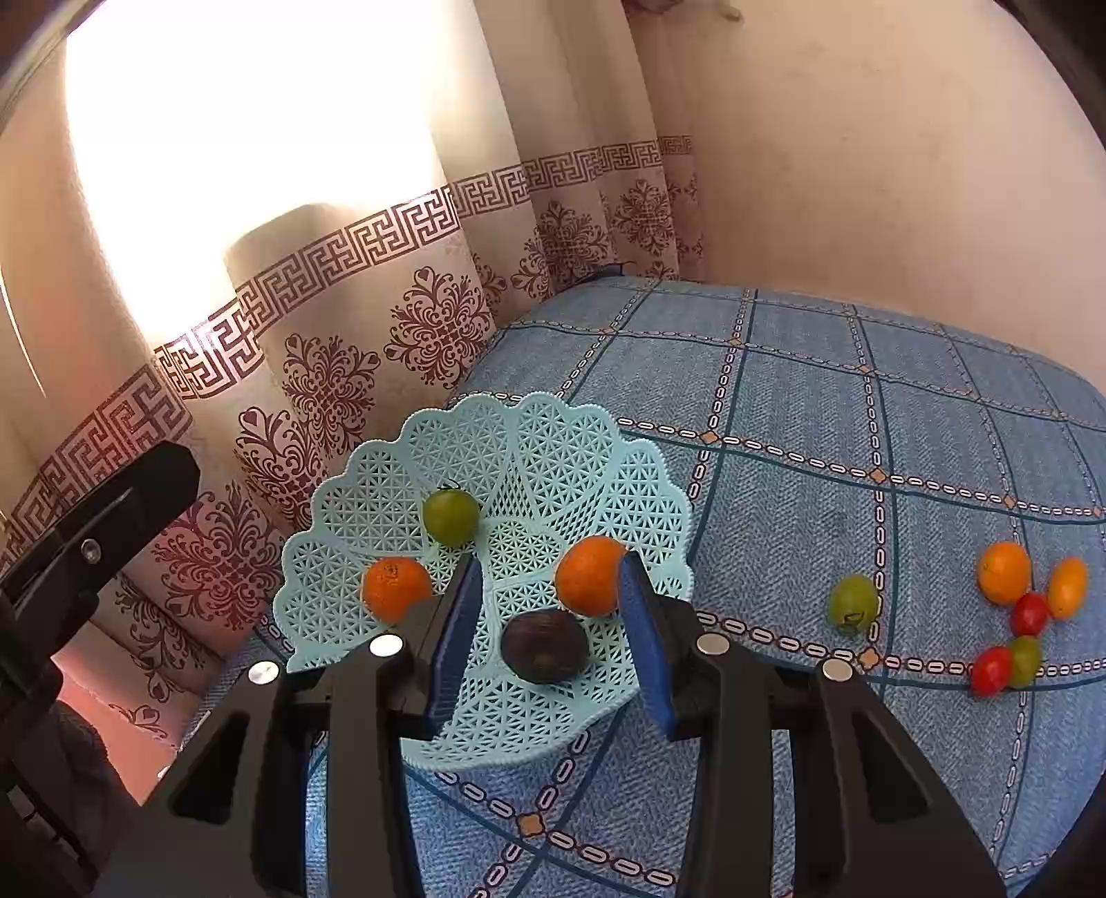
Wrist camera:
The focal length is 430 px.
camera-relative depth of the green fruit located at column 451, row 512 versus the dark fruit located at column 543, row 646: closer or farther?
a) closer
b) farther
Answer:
b)
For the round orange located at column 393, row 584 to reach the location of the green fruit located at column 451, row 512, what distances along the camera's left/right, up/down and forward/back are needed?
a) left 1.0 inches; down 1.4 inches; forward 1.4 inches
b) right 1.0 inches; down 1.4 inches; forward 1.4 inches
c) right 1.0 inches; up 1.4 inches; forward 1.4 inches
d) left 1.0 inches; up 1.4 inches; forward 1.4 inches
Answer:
c)
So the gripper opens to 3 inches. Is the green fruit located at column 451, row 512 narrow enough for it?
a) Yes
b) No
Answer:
a)
